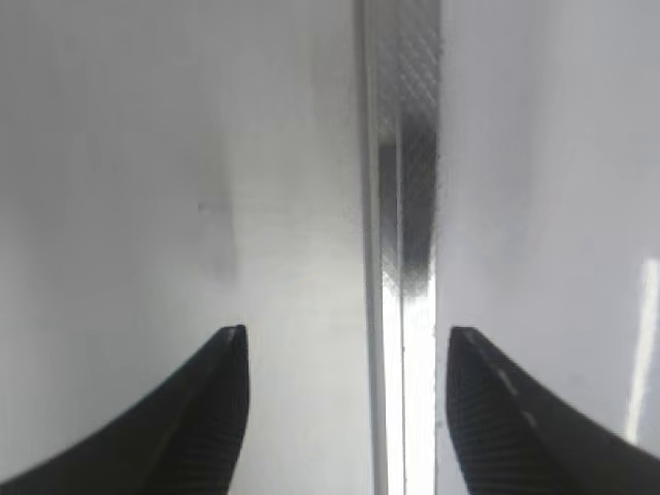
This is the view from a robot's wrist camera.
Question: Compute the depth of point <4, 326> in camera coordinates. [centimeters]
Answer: That's 15.1 cm.

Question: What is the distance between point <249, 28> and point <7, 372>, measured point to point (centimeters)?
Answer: 12.6 cm or so.

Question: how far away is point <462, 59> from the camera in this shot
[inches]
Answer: 5.0 in, roughly.

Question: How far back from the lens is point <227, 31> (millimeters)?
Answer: Looks like 126 mm.

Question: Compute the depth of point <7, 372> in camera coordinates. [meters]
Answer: Around 0.156 m.

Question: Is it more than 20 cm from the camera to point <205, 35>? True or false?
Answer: false

